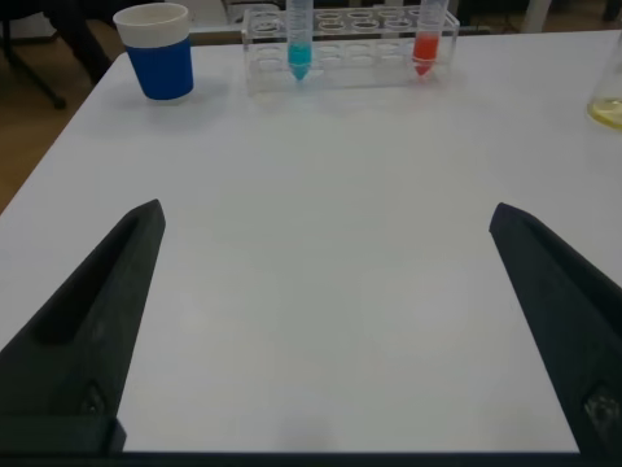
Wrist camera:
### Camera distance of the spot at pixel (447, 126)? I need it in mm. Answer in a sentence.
The distance from the camera to the spot at pixel (447, 126) is 447 mm.

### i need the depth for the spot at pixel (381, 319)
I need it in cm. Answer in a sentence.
The distance between the lens and the spot at pixel (381, 319) is 27 cm.

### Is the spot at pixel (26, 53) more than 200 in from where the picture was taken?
No

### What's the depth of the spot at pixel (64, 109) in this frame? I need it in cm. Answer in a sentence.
In this image, the depth of the spot at pixel (64, 109) is roughly 198 cm.

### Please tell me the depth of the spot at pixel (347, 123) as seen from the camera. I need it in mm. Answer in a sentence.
The estimated depth of the spot at pixel (347, 123) from the camera is 450 mm.

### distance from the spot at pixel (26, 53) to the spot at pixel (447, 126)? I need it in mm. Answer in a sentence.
A straight line from the spot at pixel (26, 53) to the spot at pixel (447, 126) would be 3020 mm long.

